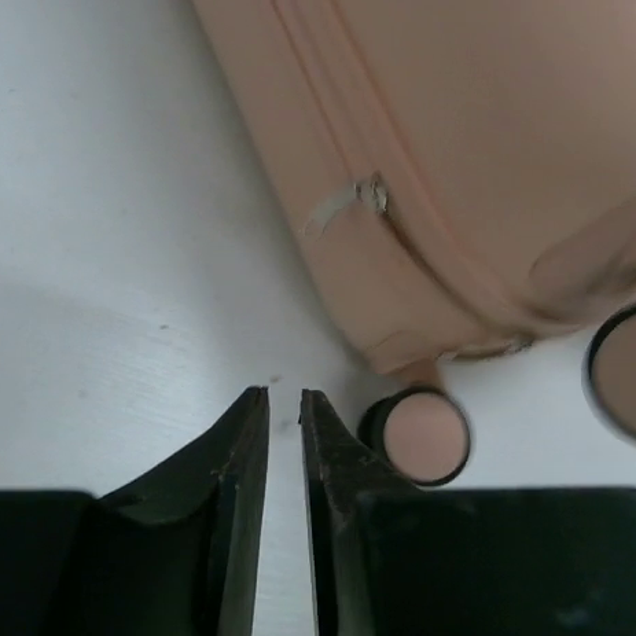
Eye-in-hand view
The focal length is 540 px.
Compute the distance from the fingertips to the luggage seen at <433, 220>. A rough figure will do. The fingertips are 13 centimetres from the luggage seen at <433, 220>.
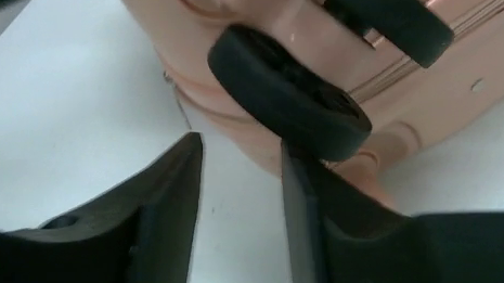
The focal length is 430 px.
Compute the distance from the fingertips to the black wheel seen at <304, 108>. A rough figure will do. The fingertips are 4 centimetres from the black wheel seen at <304, 108>.
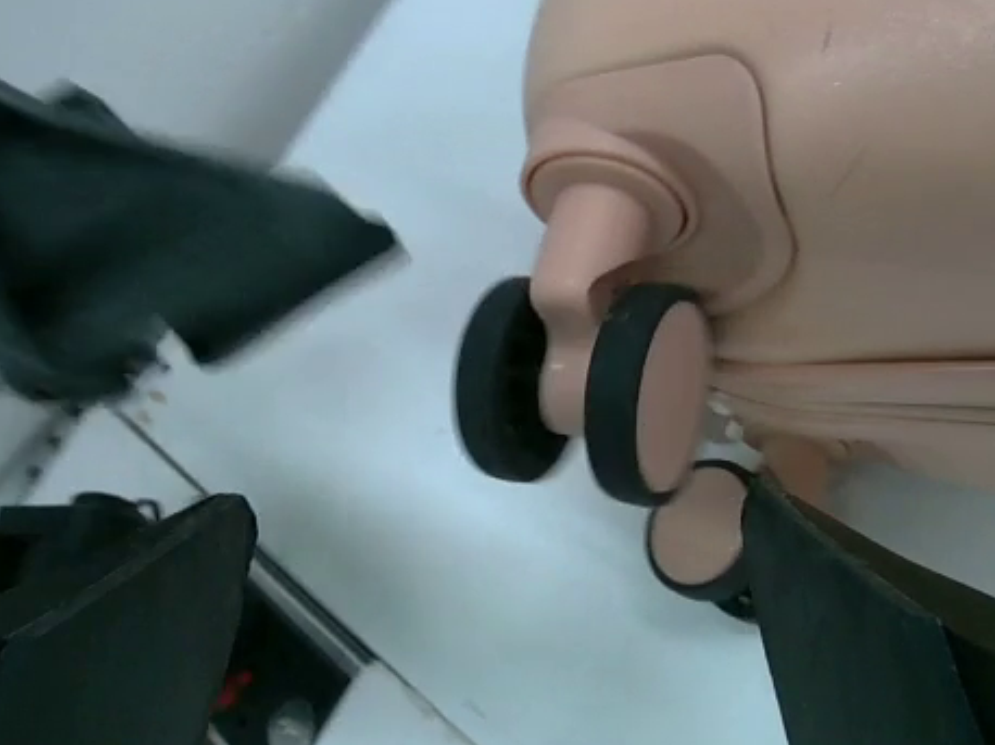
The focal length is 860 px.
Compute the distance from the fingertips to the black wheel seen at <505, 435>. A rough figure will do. The fingertips are 6 centimetres from the black wheel seen at <505, 435>.
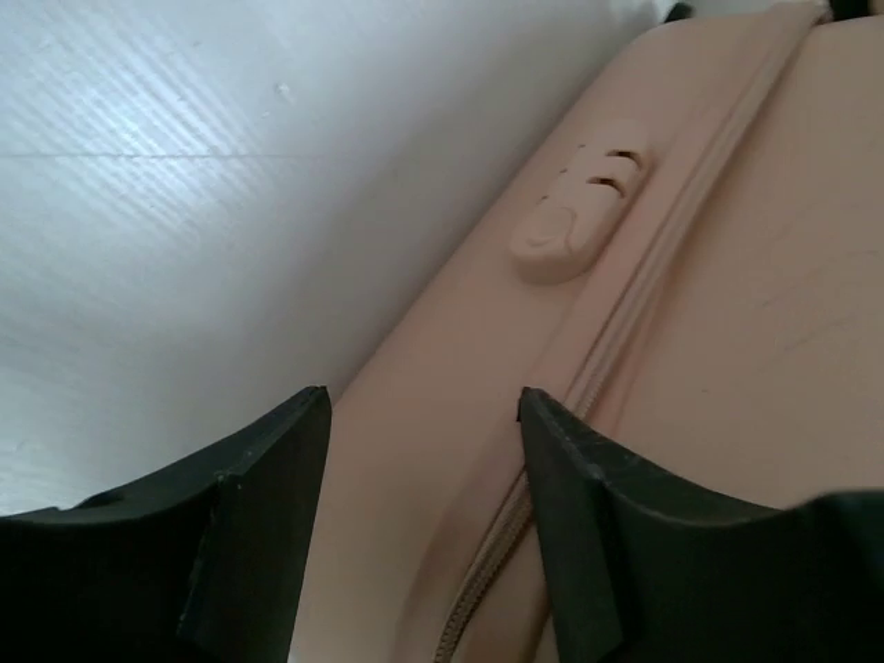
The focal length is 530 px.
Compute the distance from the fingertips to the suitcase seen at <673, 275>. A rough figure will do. The fingertips are 9 centimetres from the suitcase.
